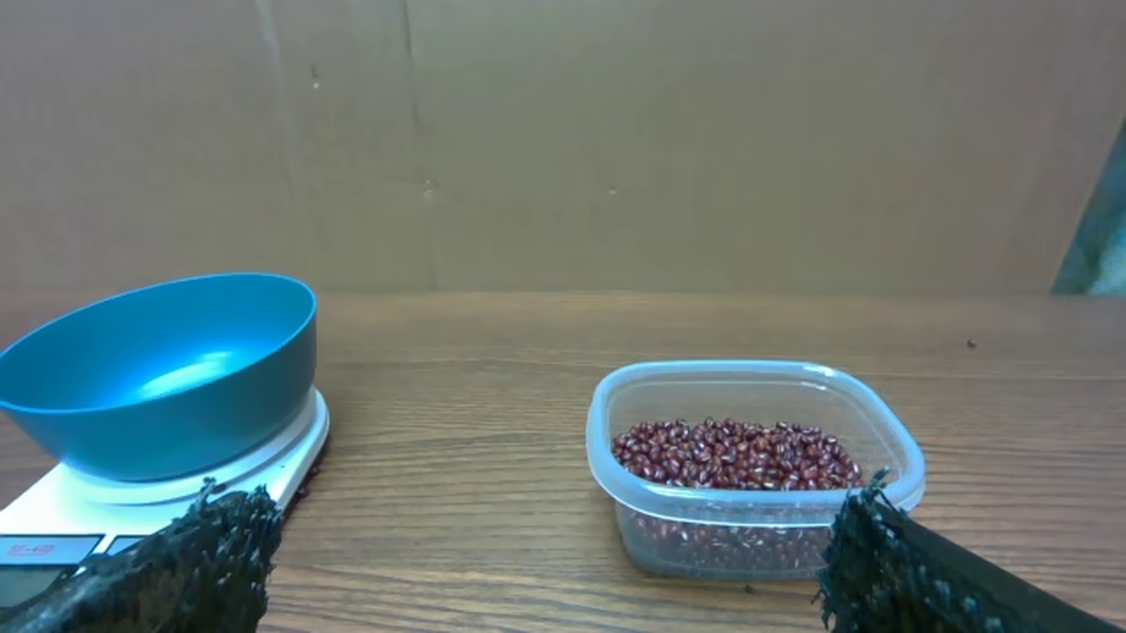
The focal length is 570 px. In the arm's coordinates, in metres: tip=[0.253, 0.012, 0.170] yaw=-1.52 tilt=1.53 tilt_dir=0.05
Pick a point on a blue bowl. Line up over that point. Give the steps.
Blue bowl: pixel (168, 370)
Going straight down, the gripper lands: below the picture
Gap right in the picture ≈ -0.280 m
Gap up in the picture ≈ 0.268 m
Picture right, in the arm's axes = (cos(yaw), sin(yaw)) = (cos(-1.52), sin(-1.52)) = (0.051, -0.999)
Picture up, in the arm's axes = (-sin(yaw), cos(yaw)) = (0.999, 0.051)
Move = gap right × picture right + gap up × picture up = -0.280 × (0.051, -0.999) + 0.268 × (0.999, 0.051) = (0.253, 0.293) m
New position = tip + move = (0.253, 0.012) + (0.253, 0.293) = (0.506, 0.305) m
Distance to move = √(0.253² + 0.293²) = 0.387 m
Lined up already (within 0.02 m)? 0.387 ≥ 0.02, so no
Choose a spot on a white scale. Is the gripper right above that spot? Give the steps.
White scale: pixel (284, 463)
Going straight down, the gripper lands: below the picture
Gap right in the picture ≈ -0.172 m
Gap up in the picture ≈ 0.198 m
Picture right, in the arm's axes = (cos(yaw), sin(yaw)) = (cos(-1.52), sin(-1.52)) = (0.051, -0.999)
Picture up, in the arm's axes = (-sin(yaw), cos(yaw)) = (0.999, 0.051)
Move = gap right × picture right + gap up × picture up = -0.172 × (0.051, -0.999) + 0.198 × (0.999, 0.051) = (0.189, 0.182) m
New position = tip + move = (0.253, 0.012) + (0.189, 0.182) = (0.442, 0.194) m
Distance to move = √(0.189² + 0.182²) = 0.262 m
Lined up (within 0.02 m)? 0.262 ≥ 0.02, so no
